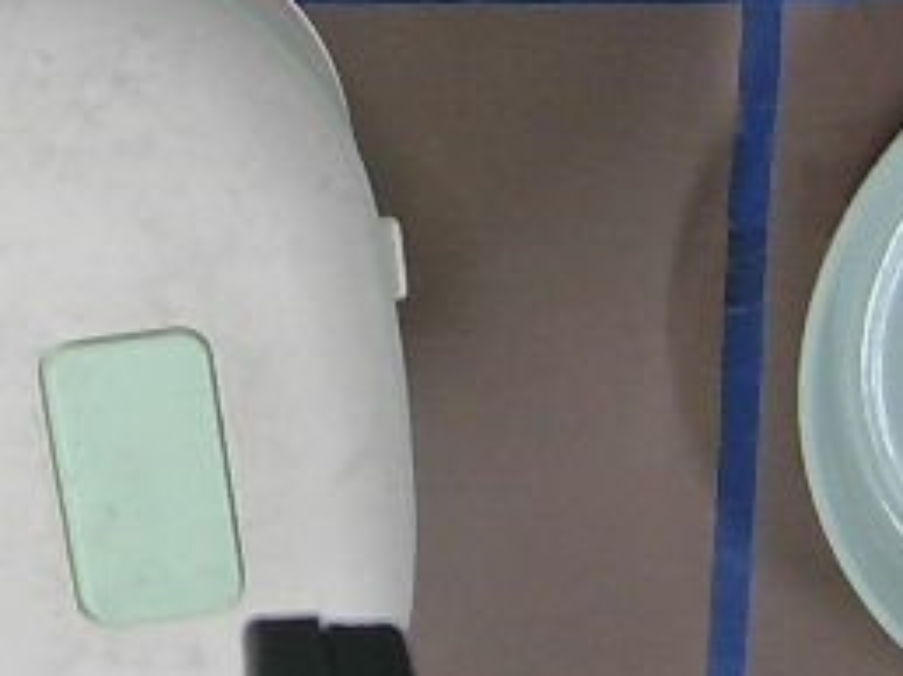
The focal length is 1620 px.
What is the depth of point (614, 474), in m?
0.433
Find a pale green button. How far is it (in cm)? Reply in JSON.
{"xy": [145, 492], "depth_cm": 24.4}
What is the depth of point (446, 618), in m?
0.444
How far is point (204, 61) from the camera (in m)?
0.244
